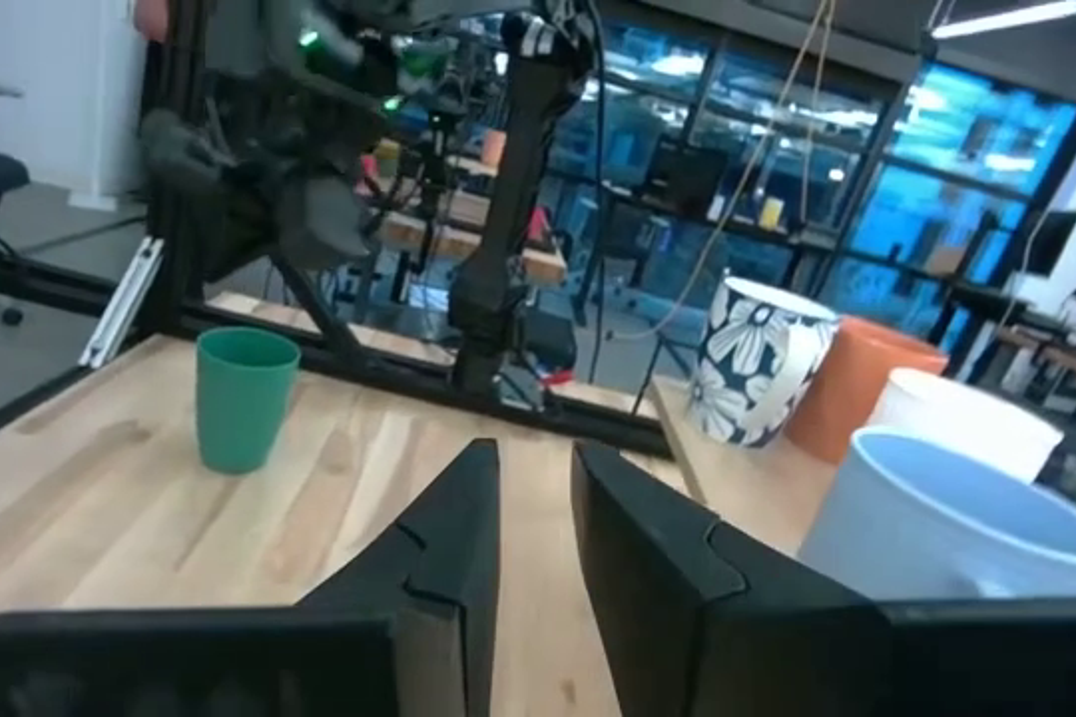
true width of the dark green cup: 2.7 inches
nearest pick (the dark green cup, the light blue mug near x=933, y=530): The light blue mug
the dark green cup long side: 4.6 inches
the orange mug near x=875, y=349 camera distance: 17.5 inches
